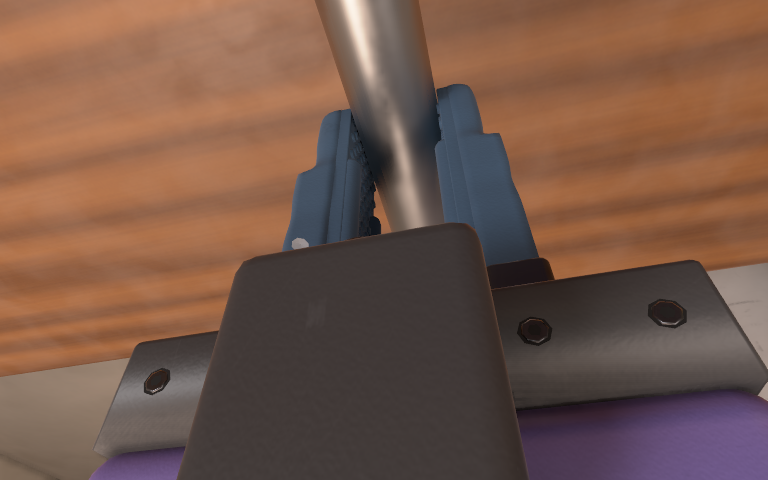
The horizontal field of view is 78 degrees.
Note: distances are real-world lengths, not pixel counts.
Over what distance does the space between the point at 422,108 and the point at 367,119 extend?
16 millimetres

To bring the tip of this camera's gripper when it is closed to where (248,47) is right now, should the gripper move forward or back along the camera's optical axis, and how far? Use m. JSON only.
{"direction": "forward", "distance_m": 0.099}

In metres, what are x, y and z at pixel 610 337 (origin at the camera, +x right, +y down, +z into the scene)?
(0.031, 0.013, 0.064)

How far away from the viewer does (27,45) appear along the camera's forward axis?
0.252 metres

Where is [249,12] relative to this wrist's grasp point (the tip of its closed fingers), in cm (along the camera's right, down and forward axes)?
(-7.5, -8.2, 8.6)

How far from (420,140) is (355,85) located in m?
0.025

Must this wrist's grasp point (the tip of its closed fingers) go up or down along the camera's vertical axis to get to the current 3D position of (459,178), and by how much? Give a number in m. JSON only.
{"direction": "down", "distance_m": 0.020}

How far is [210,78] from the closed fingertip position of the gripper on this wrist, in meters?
0.163

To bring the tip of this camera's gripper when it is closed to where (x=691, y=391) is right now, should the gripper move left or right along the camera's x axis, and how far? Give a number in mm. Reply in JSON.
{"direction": "right", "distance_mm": 32}

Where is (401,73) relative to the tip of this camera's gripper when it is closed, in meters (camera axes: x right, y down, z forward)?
(-0.002, -0.009, -0.030)

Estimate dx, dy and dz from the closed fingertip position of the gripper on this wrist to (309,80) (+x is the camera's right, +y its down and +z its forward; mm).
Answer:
(-48, -56, 112)

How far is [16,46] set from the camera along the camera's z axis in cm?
25.2

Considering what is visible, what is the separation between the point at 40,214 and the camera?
1.117ft

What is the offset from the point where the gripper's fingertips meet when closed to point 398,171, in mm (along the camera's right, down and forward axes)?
(-2, 13, -8)

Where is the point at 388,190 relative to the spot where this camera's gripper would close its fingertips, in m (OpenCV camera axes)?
(-0.005, 0.018, 0.000)

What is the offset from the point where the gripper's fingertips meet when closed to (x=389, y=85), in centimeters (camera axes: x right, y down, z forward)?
(-0.5, -0.7, -2.9)

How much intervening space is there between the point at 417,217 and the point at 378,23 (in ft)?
0.214

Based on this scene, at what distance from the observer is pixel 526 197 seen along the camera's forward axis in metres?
0.330

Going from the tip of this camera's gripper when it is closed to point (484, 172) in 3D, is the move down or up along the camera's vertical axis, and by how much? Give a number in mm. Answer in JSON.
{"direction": "down", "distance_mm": 19}

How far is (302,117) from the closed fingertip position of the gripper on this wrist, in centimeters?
14.6
